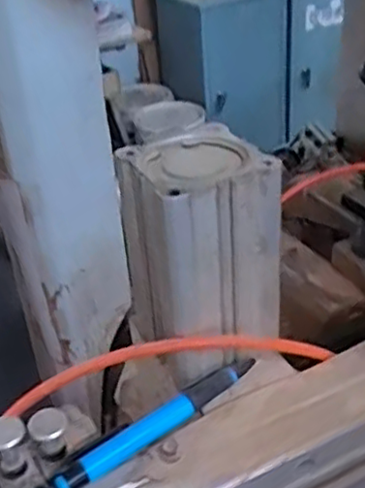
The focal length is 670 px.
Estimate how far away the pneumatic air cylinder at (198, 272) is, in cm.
36.3
